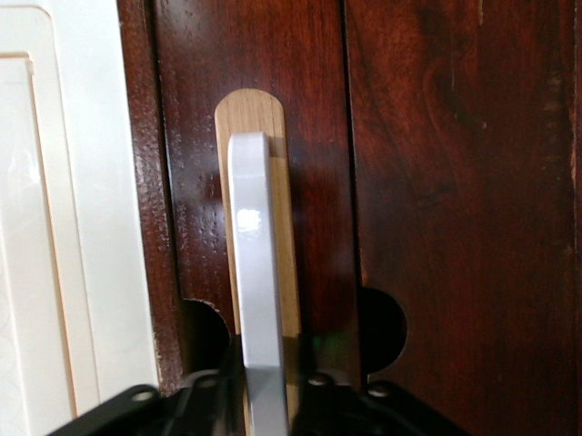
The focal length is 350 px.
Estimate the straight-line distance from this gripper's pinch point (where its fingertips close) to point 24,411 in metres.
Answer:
0.119

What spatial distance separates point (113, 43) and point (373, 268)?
145mm

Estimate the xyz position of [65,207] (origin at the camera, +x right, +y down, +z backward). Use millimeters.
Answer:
(-100, -7, -153)

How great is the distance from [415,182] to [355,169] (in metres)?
0.026

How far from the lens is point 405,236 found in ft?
0.500

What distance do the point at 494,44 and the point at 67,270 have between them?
0.676ft

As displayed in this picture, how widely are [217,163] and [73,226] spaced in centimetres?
7.0

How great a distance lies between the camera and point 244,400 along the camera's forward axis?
0.135 metres

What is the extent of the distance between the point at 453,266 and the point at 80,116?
173 mm

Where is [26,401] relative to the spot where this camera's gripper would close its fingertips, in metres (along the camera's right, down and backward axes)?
(-0.112, 0.031, 0.000)

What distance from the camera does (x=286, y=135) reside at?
0.486ft

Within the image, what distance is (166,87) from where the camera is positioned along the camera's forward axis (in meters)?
0.146

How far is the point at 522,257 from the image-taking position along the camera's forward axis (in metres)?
0.154

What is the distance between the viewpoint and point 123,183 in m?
0.151

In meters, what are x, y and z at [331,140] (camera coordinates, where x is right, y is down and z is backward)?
(0.016, -0.035, -0.148)

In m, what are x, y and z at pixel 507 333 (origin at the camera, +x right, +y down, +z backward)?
(0.097, 0.050, -0.158)

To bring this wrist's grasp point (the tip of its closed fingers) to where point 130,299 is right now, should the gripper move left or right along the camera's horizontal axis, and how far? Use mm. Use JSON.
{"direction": "left", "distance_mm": 61}

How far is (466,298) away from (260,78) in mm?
130

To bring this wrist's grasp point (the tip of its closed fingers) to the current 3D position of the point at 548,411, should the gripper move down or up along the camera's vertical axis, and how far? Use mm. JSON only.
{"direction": "down", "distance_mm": 35}

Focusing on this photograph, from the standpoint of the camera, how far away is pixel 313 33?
144 millimetres

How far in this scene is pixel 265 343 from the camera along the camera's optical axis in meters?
0.128

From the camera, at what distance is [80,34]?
14.5 centimetres
